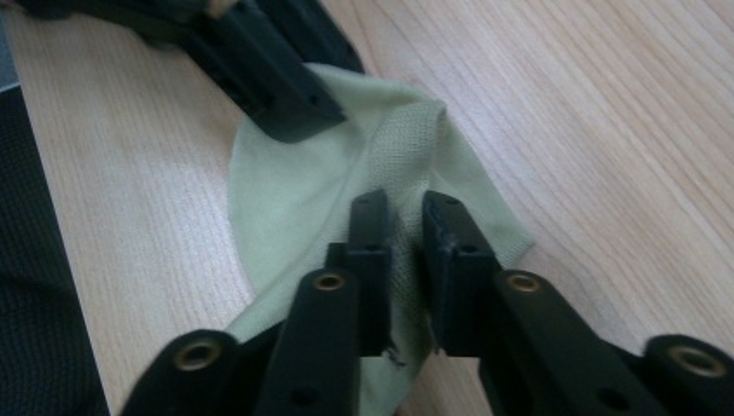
camera-to-surface at <639, 96> distance ... 12.8 cm
the surface at <44, 143> range from camera ... 12.8 cm
the surface at <719, 267> depth (from camera) ... 11.2 cm
range the surface at <44, 143> to the surface at <719, 267> ... 22.1 cm
sensor-to-surface at <670, 97> distance ... 12.7 cm
the surface at <412, 364> depth (from camera) ... 8.8 cm
